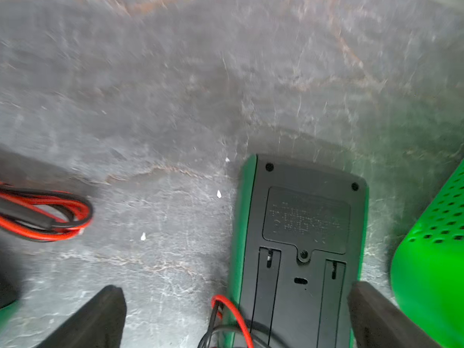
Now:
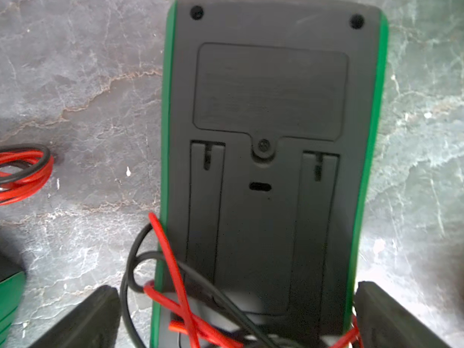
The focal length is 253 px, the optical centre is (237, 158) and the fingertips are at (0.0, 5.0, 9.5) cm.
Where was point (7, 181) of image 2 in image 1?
[60, 227]
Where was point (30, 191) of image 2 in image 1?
[68, 236]
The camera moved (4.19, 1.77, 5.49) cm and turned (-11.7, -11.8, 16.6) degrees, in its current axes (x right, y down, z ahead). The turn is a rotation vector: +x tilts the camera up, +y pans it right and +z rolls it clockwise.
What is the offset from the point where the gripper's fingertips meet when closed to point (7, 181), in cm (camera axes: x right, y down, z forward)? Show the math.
Match in image 1: (60, 227)
Lens distortion: small
Without the rotation = (60, 227) rotated by (11.7, 11.8, -16.6) degrees = (150, 204)
Disparity in x = 150 - 7 = 143 px
Pixels from centre = 150 - 237 = -87 px
Depth = (focal length · move right - pixels from centre · move ahead) / disparity = (253 · 4.19 - (-87) · 5.49) / 143 = (1060.07 - (-477.63)) / 143 = 1537.7 / 143 = 10.8 cm
Right of the camera = (x - centre x) · depth / focal length = (7 - 237) · 10.8 / 253 = -9.8 cm
Down from the camera = (y - centre y) · depth / focal length = (181 - 158) · 10.8 / 253 = 1.0 cm
From the fingertips = (right, down, depth) - fingertips = (-9.8, 1.0, 10.8) - (0.0, 5.0, 9.5) = (-9.8, -4.0, 1.3) cm
Would closing now pinch that exact spot? no
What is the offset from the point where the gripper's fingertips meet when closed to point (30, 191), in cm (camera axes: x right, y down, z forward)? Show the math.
Match in image 1: (68, 236)
Lens distortion: small
Without the rotation = (68, 236) rotated by (11.7, 11.8, -16.6) degrees = (158, 209)
Disparity in x = 158 - 30 = 128 px
Pixels from centre = 158 - 237 = -79 px
Depth = (focal length · move right - pixels from centre · move ahead) / disparity = (253 · 4.19 - (-79) · 5.49) / 128 = (1060.07 - (-433.71)) / 128 = 1493.78 / 128 = 11.7 cm
Right of the camera = (x - centre x) · depth / focal length = (30 - 237) · 11.7 / 253 = -9.6 cm
Down from the camera = (y - centre y) · depth / focal length = (191 - 158) · 11.7 / 253 = 1.5 cm
From the fingertips = (right, down, depth) - fingertips = (-9.6, 1.5, 11.7) - (0.0, 5.0, 9.5) = (-9.6, -3.5, 2.2) cm
Would closing now pinch that exact spot? no
